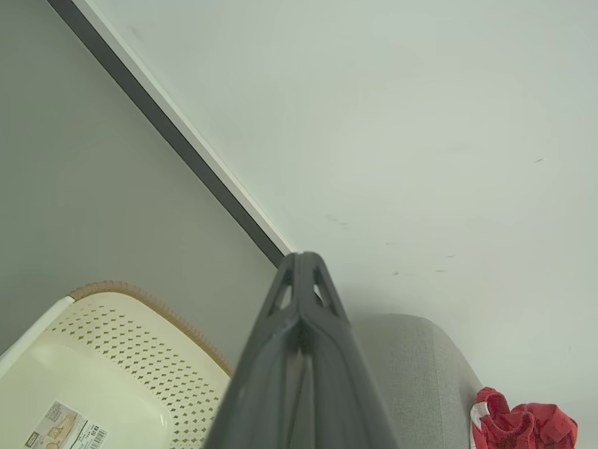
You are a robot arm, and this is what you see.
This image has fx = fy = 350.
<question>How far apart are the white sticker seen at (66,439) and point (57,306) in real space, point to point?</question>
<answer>about 22.4 centimetres</answer>
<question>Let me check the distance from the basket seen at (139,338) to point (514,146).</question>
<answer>about 66.9 centimetres</answer>
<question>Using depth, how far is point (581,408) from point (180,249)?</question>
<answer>about 126.2 centimetres</answer>
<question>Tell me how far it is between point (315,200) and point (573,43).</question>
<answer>about 48.5 centimetres</answer>
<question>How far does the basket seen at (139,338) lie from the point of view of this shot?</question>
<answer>about 43.0 centimetres</answer>
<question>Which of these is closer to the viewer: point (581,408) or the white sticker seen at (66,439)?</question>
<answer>the white sticker seen at (66,439)</answer>
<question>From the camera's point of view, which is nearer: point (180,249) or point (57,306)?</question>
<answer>point (57,306)</answer>
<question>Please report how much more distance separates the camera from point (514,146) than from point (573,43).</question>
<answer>about 10.1 centimetres</answer>
